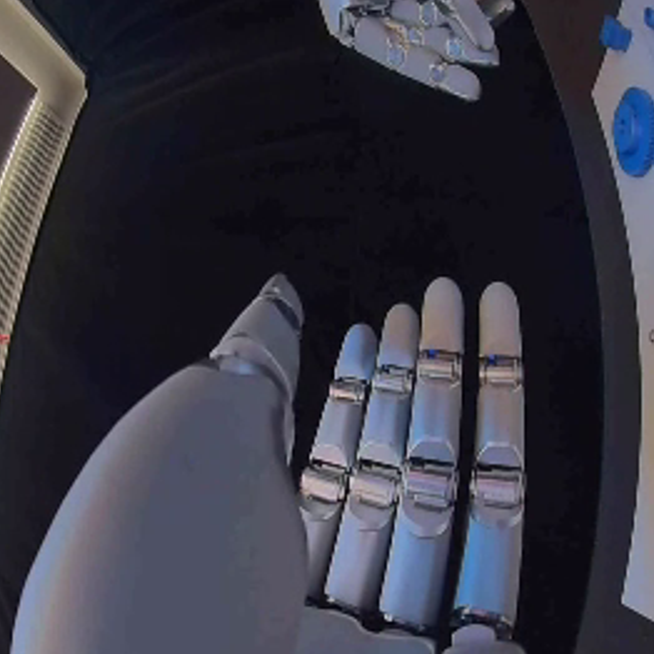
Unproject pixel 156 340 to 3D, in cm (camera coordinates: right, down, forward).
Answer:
(-42.4, 1.8, 78.5)

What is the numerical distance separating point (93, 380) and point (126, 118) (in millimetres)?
884

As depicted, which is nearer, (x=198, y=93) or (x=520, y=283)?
(x=520, y=283)

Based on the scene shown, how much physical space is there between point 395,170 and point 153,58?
1.196 meters

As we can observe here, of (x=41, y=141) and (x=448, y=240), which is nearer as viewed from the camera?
(x=448, y=240)

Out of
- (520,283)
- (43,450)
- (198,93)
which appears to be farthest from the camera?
(198,93)

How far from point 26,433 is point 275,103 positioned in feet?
3.811

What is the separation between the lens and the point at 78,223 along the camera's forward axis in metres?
1.022

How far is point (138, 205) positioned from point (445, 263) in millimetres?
879

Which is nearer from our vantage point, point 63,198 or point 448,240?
point 448,240

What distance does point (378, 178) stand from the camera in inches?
30.45

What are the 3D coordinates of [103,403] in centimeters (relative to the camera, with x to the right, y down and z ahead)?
(-59.1, 14.7, 76.9)

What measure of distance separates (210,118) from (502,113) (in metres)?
0.820

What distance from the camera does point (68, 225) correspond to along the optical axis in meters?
1.037

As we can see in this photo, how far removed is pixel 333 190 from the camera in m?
0.790

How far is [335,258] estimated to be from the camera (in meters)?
0.738

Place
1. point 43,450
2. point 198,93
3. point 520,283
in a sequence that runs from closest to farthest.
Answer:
1. point 520,283
2. point 43,450
3. point 198,93

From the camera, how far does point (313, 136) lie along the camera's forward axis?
0.856m

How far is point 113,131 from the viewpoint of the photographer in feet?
3.737

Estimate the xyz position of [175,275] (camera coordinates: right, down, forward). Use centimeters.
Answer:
(-38.3, -11.6, 82.8)

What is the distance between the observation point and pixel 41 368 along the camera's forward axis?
2.854ft

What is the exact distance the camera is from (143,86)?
1181 mm

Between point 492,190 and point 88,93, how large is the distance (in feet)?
5.778
